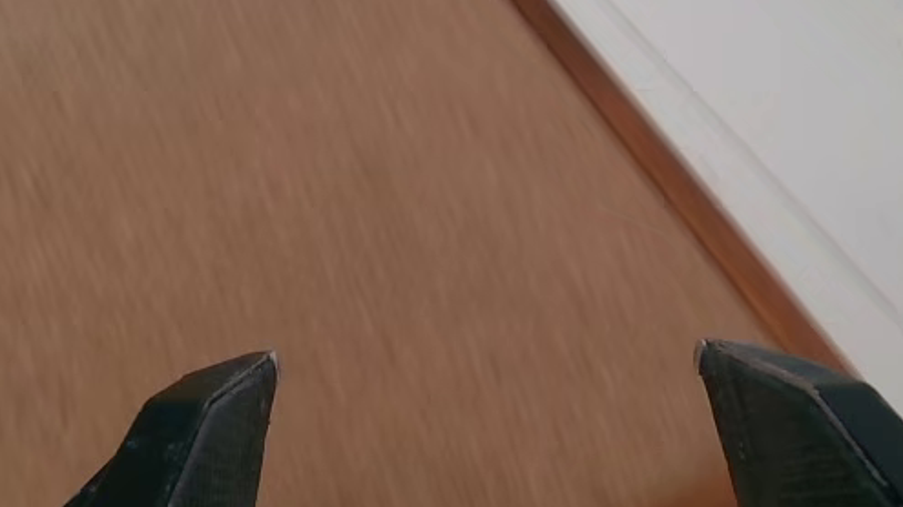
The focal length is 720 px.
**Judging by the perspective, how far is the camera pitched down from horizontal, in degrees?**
54

